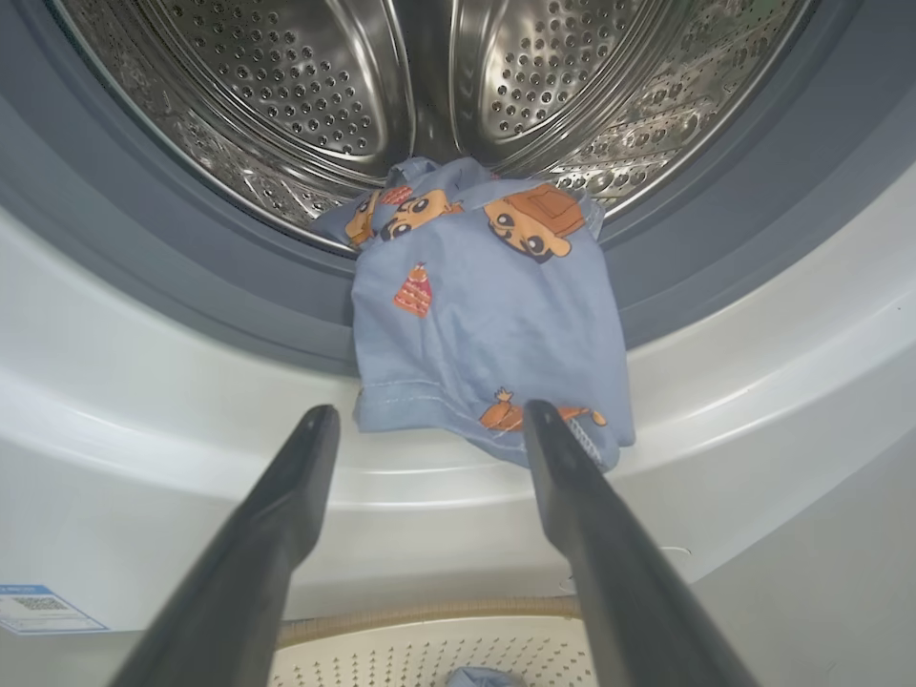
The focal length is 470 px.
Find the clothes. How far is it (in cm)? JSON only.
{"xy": [491, 325], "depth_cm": 17.2}
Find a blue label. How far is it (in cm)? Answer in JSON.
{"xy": [20, 608], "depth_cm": 27.0}
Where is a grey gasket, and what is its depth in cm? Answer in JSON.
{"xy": [119, 219], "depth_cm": 13.9}
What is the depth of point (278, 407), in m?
0.197
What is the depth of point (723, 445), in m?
0.231
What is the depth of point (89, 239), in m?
0.133
